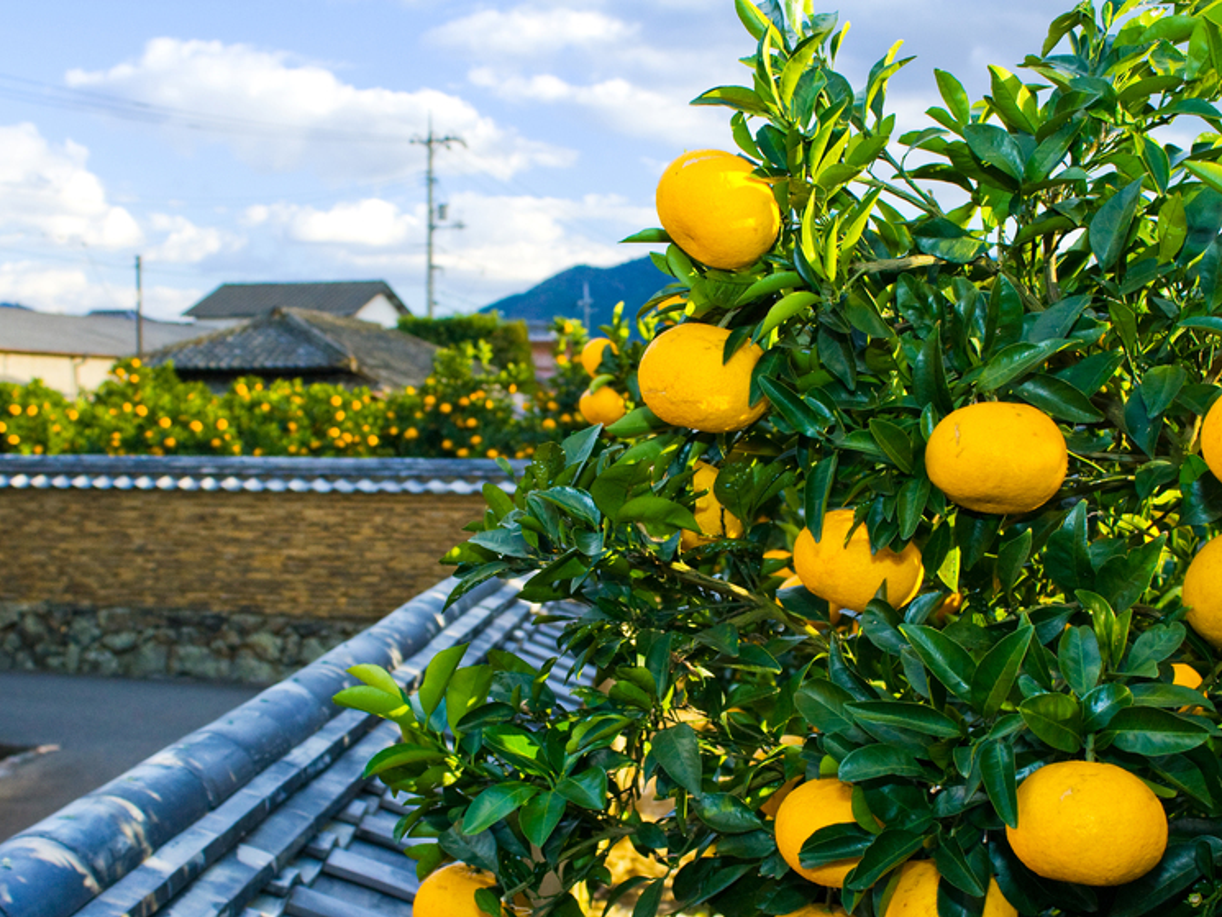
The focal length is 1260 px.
how far between the yellow citrus fruit at pixel (x=1088, y=824) and pixel (x=904, y=812)
10.7 cm
How far does the yellow citrus fruit at pixel (x=1088, y=824) lie from the point of view of this shot?
75.2 cm
Measure pixel (x=948, y=676) to pixel (x=684, y=394), straight line.
24.3 cm
